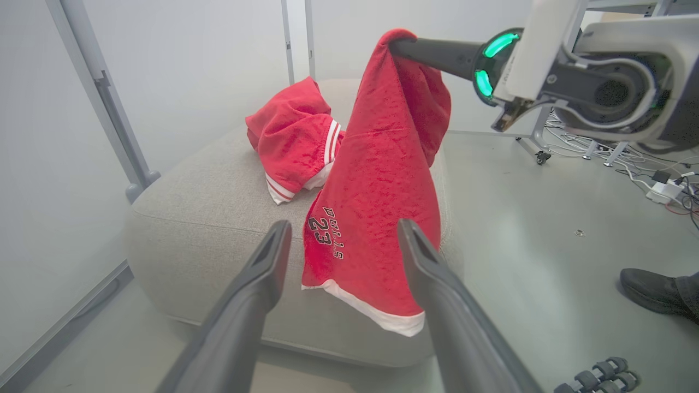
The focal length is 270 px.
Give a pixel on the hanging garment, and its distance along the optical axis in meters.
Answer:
(376,180), 0.236 meters

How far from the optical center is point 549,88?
0.16m

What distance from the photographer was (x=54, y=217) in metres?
0.51

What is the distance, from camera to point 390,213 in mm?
238

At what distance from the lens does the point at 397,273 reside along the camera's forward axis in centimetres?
24.8

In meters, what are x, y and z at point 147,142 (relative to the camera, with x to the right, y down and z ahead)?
(-0.555, -0.182, 0.711)

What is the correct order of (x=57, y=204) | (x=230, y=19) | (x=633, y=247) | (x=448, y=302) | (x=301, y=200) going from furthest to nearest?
(x=230, y=19)
(x=633, y=247)
(x=57, y=204)
(x=301, y=200)
(x=448, y=302)

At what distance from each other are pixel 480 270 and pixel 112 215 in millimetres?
967

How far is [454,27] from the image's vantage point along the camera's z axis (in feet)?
3.86

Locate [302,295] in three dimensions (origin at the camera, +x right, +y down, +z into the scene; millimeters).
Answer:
(-67, 122, 376)

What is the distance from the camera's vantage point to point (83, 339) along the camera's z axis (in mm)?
576

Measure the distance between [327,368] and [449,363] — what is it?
0.56 m

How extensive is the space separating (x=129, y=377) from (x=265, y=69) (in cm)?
125.6

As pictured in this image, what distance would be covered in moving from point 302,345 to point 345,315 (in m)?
0.13

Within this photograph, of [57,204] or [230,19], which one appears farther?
[230,19]

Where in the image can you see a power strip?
(666,185)

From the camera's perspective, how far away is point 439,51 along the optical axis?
194 millimetres

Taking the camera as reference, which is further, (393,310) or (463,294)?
(393,310)

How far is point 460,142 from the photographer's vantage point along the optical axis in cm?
150.0
